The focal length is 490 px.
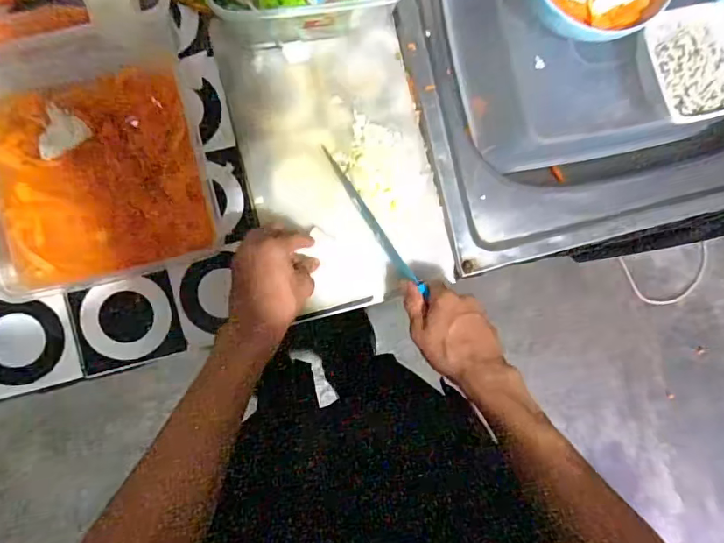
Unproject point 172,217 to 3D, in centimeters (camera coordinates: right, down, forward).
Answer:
(-18.9, -5.4, 49.1)

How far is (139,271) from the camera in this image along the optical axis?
19.60 inches

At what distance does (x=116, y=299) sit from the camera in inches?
19.89

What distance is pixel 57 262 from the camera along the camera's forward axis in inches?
18.20

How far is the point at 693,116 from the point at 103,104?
0.593m

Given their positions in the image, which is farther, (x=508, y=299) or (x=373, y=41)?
(x=508, y=299)

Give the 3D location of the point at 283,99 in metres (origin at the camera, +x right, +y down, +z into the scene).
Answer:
(-0.084, -0.185, 0.524)

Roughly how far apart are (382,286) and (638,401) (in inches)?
51.28

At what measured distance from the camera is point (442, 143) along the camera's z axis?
0.536 meters

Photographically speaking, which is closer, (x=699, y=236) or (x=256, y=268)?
(x=256, y=268)

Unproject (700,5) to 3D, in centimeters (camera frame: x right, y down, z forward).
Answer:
(36.3, -28.5, 51.1)

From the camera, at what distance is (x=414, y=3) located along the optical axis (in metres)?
0.514

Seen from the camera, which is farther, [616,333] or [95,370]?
[616,333]

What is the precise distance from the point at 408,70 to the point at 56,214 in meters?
0.384

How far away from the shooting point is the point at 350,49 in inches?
20.81

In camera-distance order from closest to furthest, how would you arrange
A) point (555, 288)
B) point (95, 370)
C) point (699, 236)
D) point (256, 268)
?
point (256, 268), point (95, 370), point (699, 236), point (555, 288)

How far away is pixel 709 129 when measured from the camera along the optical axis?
24.37 inches

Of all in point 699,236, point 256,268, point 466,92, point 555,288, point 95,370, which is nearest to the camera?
point 256,268

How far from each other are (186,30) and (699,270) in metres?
1.563

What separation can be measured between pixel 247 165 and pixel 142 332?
0.204 meters

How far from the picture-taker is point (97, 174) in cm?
46.8

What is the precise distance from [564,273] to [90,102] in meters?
1.289

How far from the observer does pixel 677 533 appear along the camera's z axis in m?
1.462
